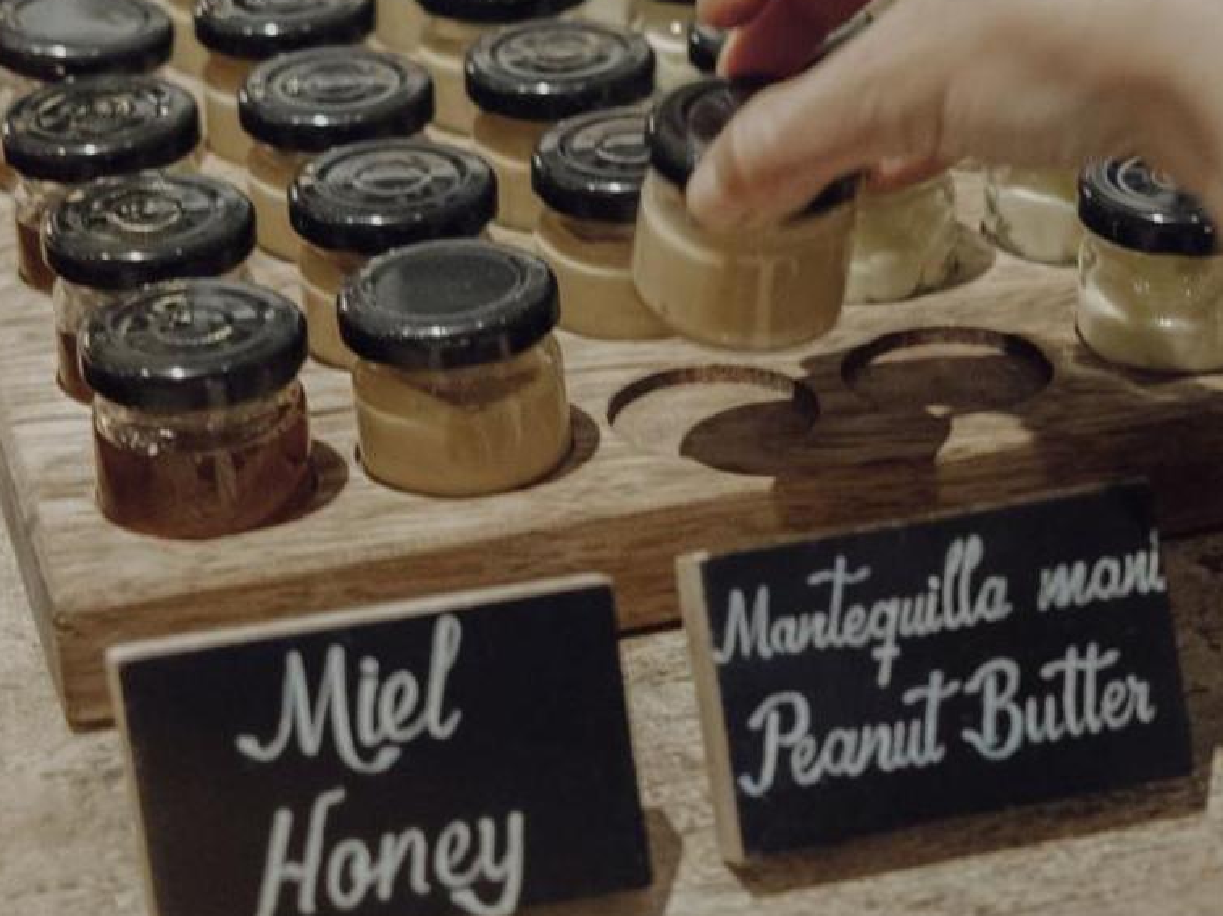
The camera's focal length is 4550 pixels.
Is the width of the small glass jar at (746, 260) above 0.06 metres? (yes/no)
No.
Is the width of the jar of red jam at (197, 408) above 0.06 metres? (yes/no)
No.
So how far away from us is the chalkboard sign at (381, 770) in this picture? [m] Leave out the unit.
0.811
